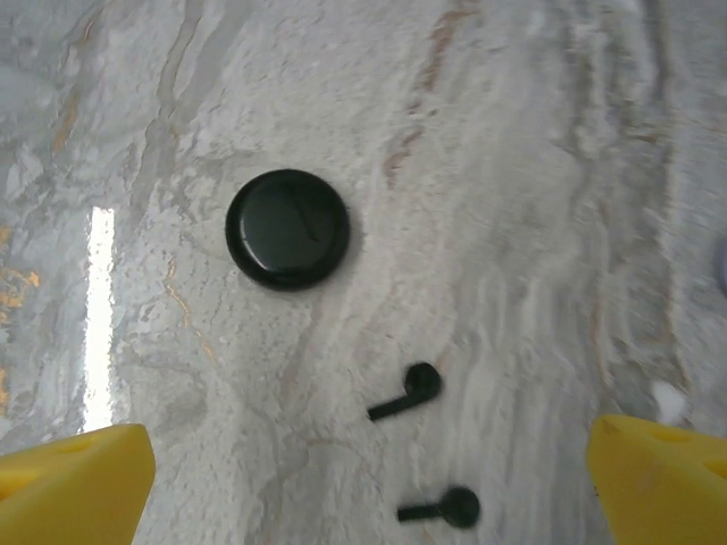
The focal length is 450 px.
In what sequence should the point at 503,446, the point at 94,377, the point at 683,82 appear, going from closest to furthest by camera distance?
1. the point at 94,377
2. the point at 503,446
3. the point at 683,82

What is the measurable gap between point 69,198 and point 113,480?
13.5 cm

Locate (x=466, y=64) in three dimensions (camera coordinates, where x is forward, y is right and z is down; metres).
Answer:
(0.219, 0.050, -0.104)

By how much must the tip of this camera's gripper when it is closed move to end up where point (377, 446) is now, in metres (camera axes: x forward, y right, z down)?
(0.083, 0.004, 0.034)

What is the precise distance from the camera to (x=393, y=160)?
0.202 m

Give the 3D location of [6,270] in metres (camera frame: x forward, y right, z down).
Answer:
(0.165, -0.135, -0.001)

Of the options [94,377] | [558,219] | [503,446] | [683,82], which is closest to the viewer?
[94,377]

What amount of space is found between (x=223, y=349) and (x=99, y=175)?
3.41 inches

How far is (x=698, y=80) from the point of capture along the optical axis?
0.243 meters

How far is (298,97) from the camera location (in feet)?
0.655

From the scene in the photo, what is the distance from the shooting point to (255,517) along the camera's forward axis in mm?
164

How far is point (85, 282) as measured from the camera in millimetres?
169

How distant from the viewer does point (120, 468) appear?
0.083 m

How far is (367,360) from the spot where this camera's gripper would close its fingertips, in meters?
0.089

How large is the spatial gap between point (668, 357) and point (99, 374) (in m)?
0.246

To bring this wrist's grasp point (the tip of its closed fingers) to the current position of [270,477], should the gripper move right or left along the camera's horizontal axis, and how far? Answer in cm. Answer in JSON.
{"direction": "left", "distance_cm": 3.7}

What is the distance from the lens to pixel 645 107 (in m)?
0.233

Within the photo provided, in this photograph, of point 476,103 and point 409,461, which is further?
point 476,103

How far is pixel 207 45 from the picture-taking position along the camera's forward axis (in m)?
0.197

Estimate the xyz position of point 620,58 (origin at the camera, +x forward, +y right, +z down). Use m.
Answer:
(0.236, 0.138, -0.116)

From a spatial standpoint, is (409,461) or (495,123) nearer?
(409,461)

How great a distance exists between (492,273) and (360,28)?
5.21 inches

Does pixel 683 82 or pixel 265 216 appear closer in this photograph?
pixel 265 216

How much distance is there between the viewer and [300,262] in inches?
6.76

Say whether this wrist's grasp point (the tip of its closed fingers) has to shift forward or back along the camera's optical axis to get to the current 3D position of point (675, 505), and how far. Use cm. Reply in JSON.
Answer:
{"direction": "back", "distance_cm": 2.4}

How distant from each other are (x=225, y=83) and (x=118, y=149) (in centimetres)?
5.3

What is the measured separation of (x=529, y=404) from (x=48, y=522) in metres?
0.174
